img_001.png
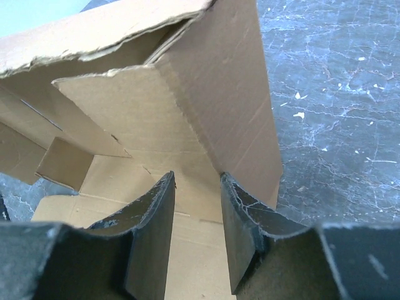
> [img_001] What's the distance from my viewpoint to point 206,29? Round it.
10 centimeters.
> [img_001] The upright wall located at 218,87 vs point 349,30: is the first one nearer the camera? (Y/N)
Y.
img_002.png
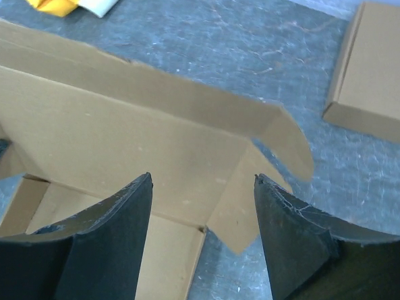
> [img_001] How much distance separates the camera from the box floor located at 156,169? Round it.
18 centimeters.
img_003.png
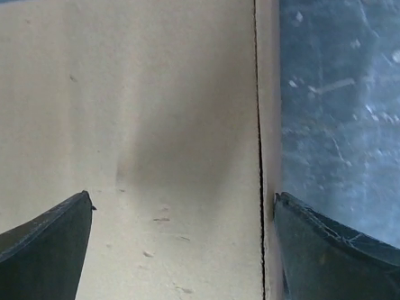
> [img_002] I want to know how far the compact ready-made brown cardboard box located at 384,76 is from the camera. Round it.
37 centimeters.
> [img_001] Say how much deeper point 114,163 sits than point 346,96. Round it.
8 centimeters.
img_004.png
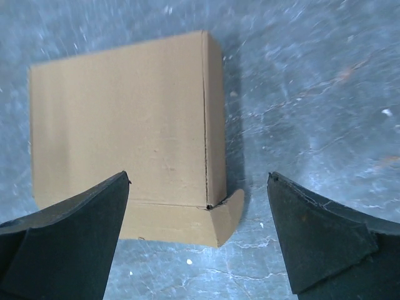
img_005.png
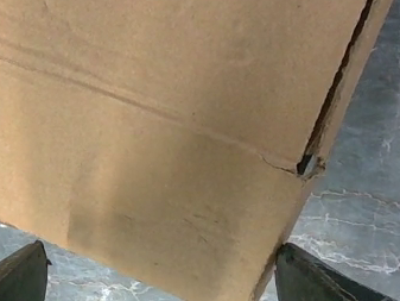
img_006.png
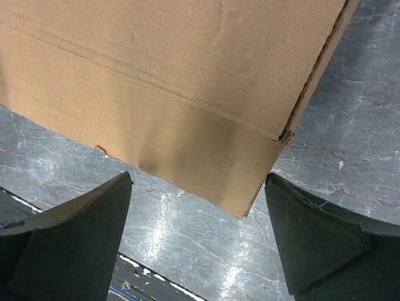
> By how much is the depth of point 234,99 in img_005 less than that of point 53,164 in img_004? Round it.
19 centimeters.
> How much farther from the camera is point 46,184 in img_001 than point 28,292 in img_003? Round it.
28 centimeters.
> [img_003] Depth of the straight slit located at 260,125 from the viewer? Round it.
14 centimeters.
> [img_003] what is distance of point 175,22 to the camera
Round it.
13 centimeters.
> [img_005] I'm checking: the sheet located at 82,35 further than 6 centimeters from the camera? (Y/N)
Y.
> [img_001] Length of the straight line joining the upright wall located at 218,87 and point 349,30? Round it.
25 centimeters.
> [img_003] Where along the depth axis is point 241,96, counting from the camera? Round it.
13 centimeters.
